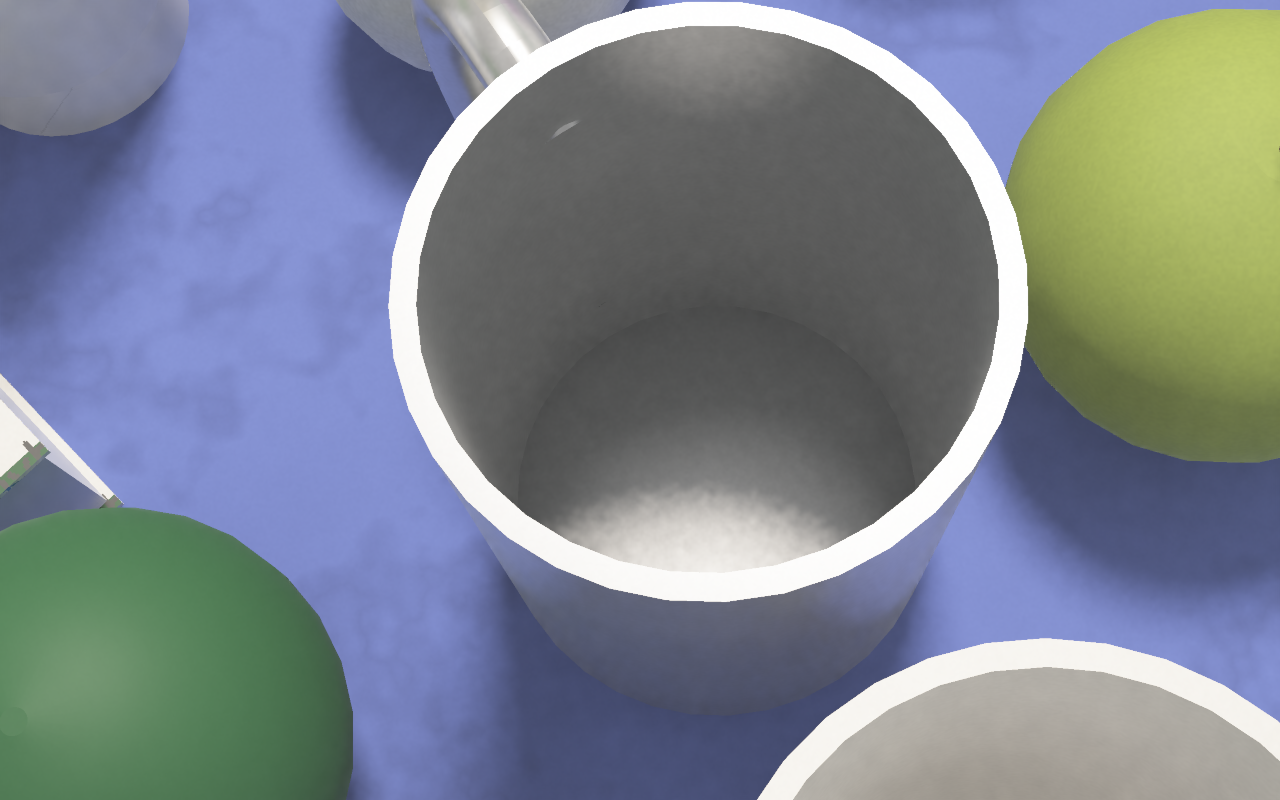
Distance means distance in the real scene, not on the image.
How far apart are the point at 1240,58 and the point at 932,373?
59mm

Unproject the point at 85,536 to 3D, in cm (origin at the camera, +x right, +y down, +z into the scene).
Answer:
(-7.2, 1.8, 23.0)

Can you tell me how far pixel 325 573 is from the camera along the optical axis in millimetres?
283

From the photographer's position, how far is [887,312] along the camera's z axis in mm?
254

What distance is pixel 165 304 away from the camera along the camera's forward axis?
298mm

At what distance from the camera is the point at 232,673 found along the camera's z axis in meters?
0.222

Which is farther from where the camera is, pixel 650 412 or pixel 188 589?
pixel 650 412

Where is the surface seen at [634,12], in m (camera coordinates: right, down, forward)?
(-0.001, -0.044, 0.201)

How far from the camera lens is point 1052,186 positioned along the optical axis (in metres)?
0.245

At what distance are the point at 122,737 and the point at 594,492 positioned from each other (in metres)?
0.091

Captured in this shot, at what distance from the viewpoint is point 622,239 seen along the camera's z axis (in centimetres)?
25.4

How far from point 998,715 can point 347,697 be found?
0.303 feet

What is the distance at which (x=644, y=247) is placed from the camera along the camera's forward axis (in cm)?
26.0

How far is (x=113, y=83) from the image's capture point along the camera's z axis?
0.299 meters

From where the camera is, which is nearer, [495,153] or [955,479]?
[955,479]

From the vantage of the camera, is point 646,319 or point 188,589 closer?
point 188,589

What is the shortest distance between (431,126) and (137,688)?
124 millimetres
